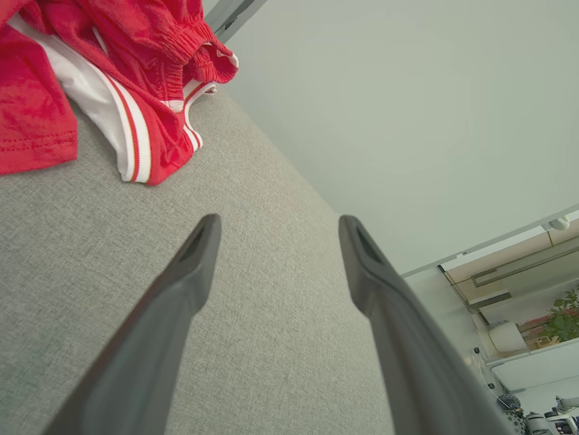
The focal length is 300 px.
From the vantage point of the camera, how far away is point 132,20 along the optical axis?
166mm

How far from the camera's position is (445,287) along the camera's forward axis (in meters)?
3.72

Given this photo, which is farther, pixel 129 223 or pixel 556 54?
pixel 556 54

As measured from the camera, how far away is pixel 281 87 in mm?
689

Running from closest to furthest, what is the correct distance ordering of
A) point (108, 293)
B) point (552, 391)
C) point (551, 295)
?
point (108, 293) < point (552, 391) < point (551, 295)

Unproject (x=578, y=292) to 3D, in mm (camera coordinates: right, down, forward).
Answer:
(3501, 906, 3673)

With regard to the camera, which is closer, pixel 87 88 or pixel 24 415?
pixel 24 415

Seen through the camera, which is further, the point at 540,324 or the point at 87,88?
the point at 540,324

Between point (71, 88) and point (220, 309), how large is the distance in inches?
6.69

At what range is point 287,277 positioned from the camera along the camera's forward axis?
0.28 m

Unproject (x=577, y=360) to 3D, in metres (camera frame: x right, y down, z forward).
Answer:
(2.795, 1.393, 2.919)

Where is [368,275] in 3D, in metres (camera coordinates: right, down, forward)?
(0.021, 0.015, 0.080)

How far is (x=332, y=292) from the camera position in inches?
13.43

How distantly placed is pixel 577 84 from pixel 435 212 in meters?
0.43

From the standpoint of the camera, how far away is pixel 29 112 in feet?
0.46

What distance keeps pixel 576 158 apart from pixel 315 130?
0.68 m

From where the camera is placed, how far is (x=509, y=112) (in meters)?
0.71

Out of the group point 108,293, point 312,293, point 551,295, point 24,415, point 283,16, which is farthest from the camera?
point 551,295

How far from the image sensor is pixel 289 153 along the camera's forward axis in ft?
2.61

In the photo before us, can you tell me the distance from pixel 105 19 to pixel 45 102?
6.3cm

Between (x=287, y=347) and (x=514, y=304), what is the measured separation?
4.87 metres

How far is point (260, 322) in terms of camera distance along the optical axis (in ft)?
0.76

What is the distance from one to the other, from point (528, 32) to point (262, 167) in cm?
65.9
